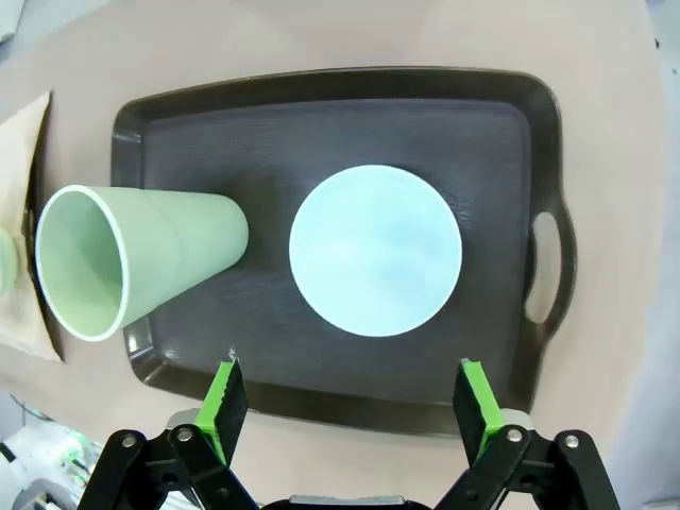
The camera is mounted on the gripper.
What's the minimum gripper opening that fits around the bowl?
About 11.2 centimeters

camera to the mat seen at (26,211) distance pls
About 36.2 centimeters

